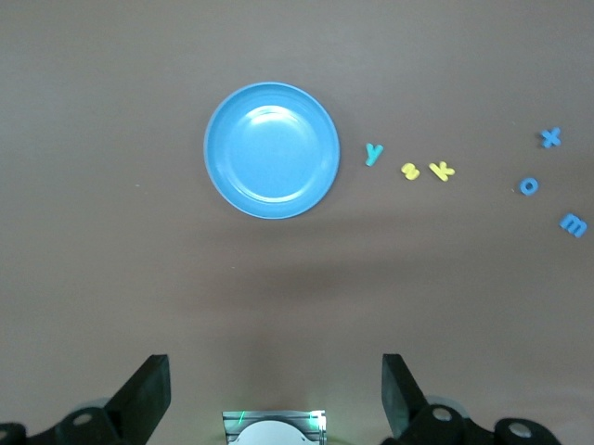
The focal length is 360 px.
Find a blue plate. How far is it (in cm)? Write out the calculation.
Position in the image: (271, 139)
Edge pixels: (271, 82), (271, 218)
Apparent size = 218 - 82 = 136 px
Actual size ≈ 19.5 cm
Distance = focal length × actual size / apparent size = 360 × 19.5 / 136 = 51.6 cm
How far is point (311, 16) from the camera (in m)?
0.50
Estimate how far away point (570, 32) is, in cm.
48.9
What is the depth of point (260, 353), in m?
0.64
